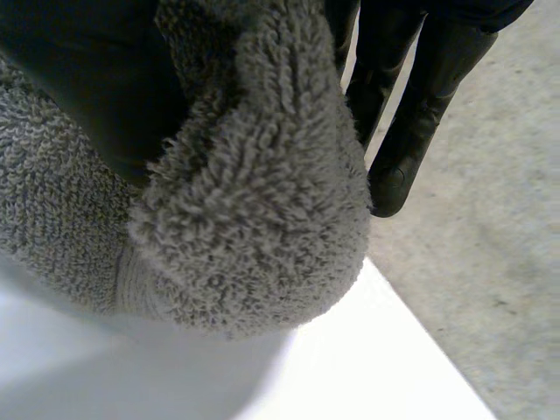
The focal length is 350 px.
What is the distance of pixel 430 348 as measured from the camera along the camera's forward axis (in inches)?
18.65

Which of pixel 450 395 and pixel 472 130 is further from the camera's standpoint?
pixel 472 130

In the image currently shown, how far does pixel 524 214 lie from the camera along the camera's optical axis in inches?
18.56

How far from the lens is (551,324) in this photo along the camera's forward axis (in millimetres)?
448

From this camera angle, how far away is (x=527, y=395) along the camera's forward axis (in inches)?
17.85

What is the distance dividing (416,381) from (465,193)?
0.957 ft

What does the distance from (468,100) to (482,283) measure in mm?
274

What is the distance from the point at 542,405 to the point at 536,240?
0.214 m

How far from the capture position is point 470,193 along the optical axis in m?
0.507

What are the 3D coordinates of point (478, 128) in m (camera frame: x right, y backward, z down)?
(0.300, -0.509, -0.118)

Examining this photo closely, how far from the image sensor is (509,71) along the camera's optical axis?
0.495m

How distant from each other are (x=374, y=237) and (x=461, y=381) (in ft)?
0.767

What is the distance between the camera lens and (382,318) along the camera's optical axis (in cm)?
40.4

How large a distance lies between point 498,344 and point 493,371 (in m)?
0.038

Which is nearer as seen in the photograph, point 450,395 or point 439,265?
point 450,395

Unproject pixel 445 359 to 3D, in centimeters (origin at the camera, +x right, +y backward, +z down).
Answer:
(24.1, -48.8, 21.7)

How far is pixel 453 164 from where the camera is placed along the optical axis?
52.1 centimetres

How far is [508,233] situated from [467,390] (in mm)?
223

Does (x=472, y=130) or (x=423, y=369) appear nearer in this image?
(x=423, y=369)

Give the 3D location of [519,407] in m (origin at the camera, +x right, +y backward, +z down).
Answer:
(0.324, -0.457, 0.267)

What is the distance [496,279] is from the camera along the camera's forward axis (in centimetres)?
48.1
